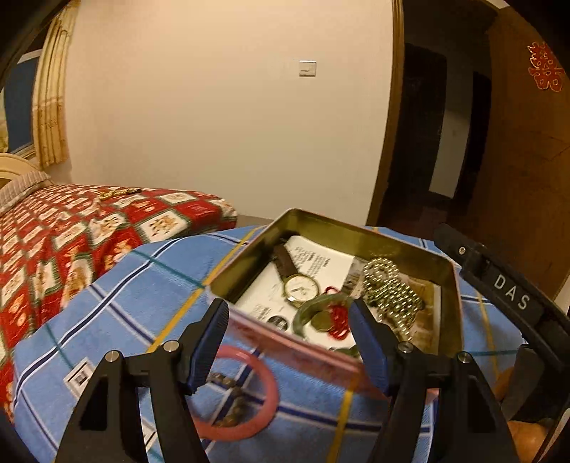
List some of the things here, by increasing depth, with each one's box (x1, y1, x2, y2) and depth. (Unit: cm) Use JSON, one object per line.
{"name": "metal tin box", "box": [211, 209, 463, 395], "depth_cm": 11.8}
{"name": "red string", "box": [328, 304, 350, 340], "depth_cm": 17.5}
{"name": "silver bead necklace", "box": [363, 257, 424, 342], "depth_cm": 17.5}
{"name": "round coin", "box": [311, 311, 334, 332], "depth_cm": 18.3}
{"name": "wristwatch", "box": [273, 244, 320, 308], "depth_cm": 20.2}
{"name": "white light switch", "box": [299, 60, 316, 77], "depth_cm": 87.2}

